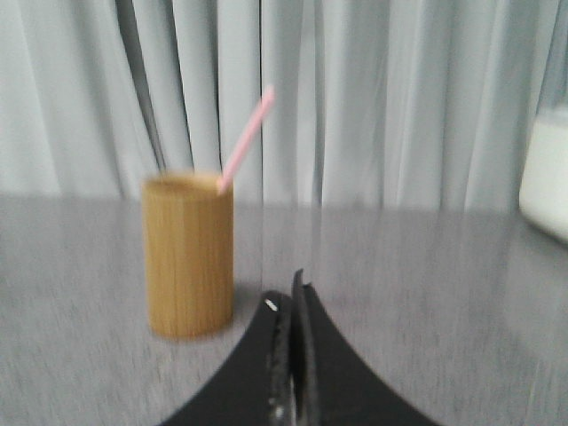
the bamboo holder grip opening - 0.07 metres
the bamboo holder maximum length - 0.15 metres
